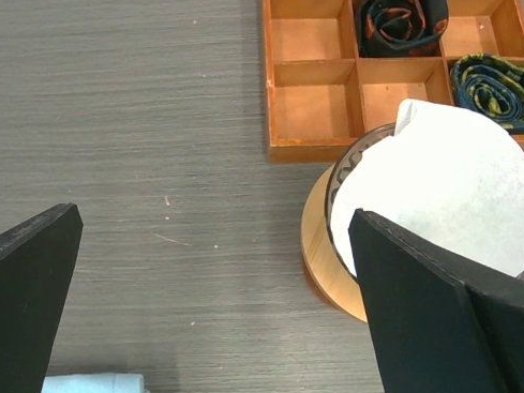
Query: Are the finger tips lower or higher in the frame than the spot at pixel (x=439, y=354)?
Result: Higher
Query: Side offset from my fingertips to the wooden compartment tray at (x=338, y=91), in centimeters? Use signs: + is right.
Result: 12.8
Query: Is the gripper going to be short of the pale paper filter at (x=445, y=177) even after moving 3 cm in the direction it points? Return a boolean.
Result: True
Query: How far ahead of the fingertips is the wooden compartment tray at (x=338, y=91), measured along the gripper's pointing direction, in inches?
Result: 11.4
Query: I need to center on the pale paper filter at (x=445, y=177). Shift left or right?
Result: right
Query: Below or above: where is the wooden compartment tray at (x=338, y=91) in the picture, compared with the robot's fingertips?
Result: Above
